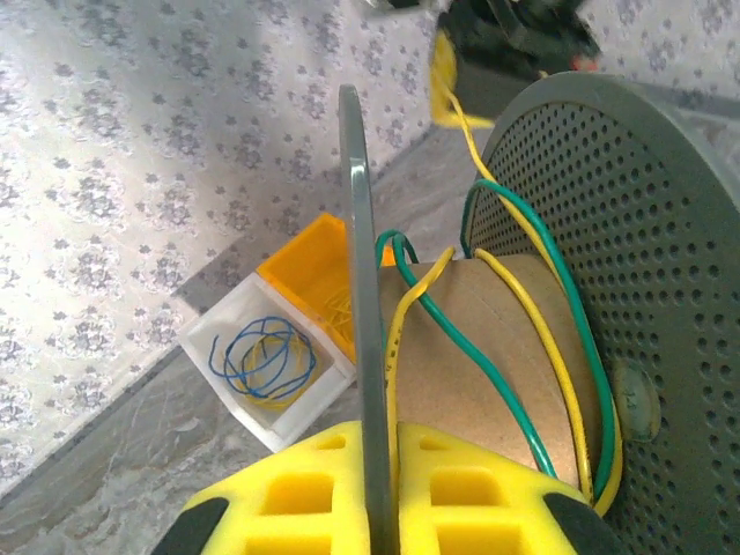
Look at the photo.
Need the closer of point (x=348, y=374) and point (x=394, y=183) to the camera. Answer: Point (x=348, y=374).
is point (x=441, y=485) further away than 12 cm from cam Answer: No.
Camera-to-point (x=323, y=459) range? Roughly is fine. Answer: 7 cm.
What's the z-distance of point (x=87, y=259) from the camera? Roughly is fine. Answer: 50 cm.
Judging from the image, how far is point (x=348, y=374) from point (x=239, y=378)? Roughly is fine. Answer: 14 cm.
